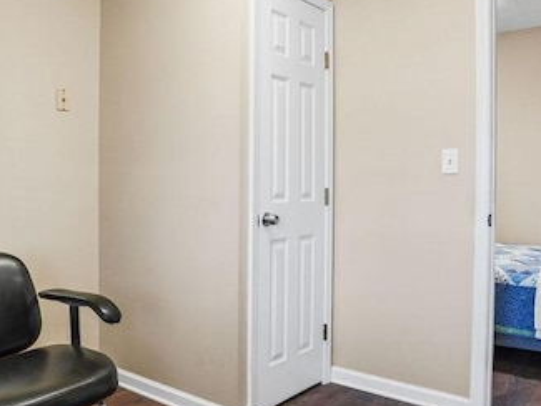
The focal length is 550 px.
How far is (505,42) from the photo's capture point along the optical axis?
5.20m

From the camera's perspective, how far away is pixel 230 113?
2516 mm

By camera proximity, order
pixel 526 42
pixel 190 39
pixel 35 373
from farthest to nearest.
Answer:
pixel 526 42, pixel 190 39, pixel 35 373

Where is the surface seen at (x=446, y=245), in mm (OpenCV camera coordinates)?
(857, 205, 2829)

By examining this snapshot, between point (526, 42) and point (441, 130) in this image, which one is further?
point (526, 42)

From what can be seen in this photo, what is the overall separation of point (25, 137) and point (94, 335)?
122 centimetres

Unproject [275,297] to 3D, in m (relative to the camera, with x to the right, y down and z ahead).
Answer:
(0.02, 0.47, 2.77)

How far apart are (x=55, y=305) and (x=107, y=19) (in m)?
1.65

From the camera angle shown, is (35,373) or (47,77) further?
(47,77)

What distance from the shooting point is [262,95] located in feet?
8.58

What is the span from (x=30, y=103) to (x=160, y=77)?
27.7 inches

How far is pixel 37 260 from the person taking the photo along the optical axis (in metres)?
2.83

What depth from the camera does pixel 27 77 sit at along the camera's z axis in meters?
2.74

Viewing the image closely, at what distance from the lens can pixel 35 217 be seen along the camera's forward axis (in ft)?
9.24

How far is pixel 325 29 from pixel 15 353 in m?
2.27

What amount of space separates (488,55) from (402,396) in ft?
5.76

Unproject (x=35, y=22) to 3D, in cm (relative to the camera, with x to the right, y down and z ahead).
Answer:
(-125, -96, 277)

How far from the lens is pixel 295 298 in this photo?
2.92m

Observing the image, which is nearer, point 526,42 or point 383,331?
point 383,331

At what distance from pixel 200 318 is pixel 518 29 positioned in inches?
161

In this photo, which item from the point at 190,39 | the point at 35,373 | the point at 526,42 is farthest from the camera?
the point at 526,42

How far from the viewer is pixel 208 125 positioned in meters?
2.60

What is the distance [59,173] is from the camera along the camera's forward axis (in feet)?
9.58
